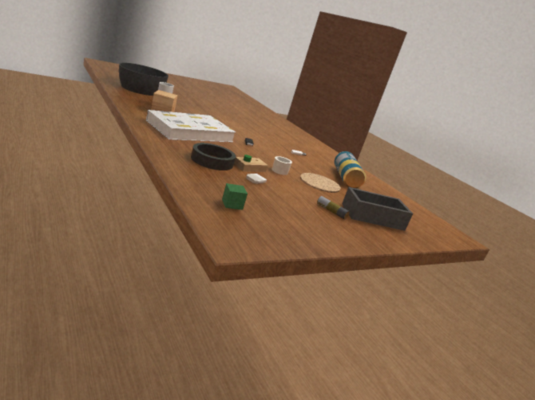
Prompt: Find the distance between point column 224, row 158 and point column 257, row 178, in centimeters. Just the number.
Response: 11.5

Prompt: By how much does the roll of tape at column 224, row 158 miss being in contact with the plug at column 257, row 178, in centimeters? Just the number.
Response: 4.2

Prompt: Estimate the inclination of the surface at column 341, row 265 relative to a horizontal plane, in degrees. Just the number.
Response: 90

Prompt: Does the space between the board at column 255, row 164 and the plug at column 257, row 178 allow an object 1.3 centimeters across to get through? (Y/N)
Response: Y

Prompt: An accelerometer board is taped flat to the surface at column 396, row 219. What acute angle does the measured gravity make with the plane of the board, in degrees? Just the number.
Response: 0

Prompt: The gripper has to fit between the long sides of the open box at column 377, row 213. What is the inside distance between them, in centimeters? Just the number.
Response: 5.6

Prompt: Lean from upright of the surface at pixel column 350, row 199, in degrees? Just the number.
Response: 0

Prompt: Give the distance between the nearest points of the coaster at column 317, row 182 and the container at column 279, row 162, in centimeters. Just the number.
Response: 2.9

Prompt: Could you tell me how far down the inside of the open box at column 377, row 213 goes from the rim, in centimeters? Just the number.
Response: 3.3

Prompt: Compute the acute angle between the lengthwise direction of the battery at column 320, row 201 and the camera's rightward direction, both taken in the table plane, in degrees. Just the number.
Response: 40

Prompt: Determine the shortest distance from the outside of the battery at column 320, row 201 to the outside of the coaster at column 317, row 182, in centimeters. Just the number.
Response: 7.5

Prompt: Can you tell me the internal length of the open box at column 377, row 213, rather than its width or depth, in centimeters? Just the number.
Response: 10.4

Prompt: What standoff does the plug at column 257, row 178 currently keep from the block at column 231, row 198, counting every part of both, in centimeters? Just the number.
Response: 10.6

